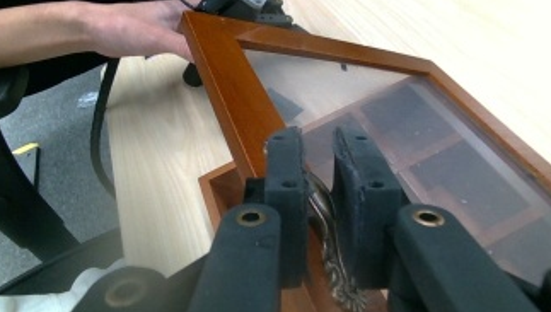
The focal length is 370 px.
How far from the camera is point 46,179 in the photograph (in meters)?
1.426

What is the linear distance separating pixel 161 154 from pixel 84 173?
118.6 cm

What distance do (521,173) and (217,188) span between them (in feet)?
0.757

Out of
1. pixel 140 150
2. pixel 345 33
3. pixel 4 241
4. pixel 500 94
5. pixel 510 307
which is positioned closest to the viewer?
pixel 510 307

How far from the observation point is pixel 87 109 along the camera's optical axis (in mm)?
1617

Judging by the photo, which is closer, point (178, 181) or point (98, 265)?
point (178, 181)

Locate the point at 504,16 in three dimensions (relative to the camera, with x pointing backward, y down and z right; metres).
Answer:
(-0.373, -0.146, 0.239)

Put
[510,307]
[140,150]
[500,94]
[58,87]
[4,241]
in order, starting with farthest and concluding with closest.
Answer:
[58,87] → [4,241] → [140,150] → [500,94] → [510,307]

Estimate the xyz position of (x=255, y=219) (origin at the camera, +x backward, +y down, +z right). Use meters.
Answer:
(-0.075, 0.012, -0.004)

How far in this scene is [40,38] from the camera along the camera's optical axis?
0.335 meters

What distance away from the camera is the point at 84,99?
1.668 meters

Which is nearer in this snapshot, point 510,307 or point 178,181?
point 510,307

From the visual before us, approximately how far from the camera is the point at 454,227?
0.069m

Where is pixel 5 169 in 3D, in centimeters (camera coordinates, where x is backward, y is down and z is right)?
(-42.5, 1.5, -30.5)

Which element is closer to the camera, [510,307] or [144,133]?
[510,307]

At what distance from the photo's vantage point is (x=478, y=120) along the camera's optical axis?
0.276m

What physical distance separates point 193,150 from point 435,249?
1.066 ft

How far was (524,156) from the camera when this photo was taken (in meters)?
0.249

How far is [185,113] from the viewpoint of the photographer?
40.4 centimetres

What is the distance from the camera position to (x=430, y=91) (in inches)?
11.82

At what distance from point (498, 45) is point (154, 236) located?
14.56 inches

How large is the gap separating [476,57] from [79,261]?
1.743 feet
